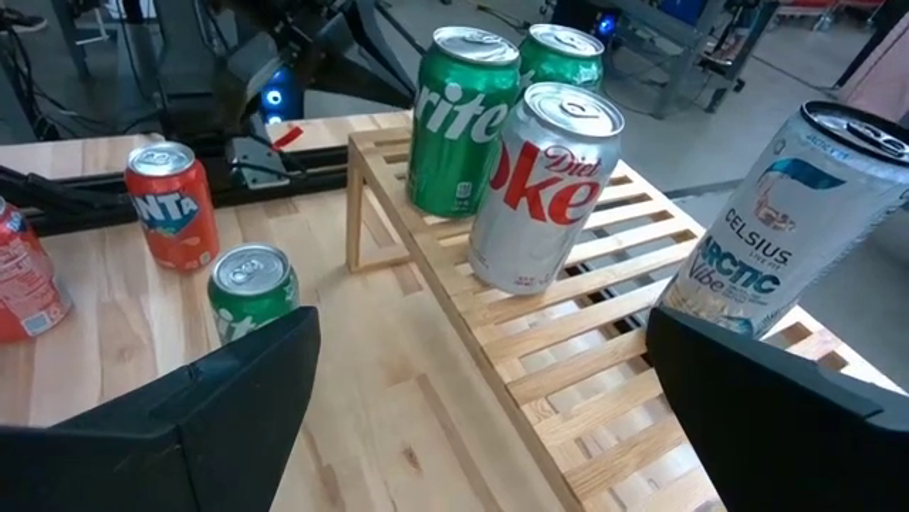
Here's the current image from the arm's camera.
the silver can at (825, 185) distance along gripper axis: 9.4 centimeters
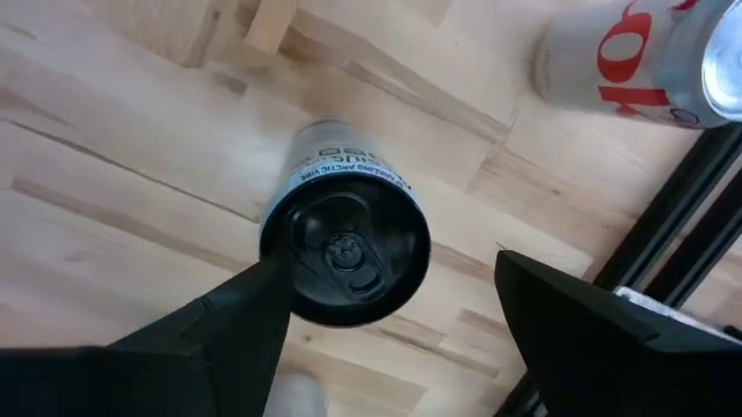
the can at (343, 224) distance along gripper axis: 1.3 centimeters
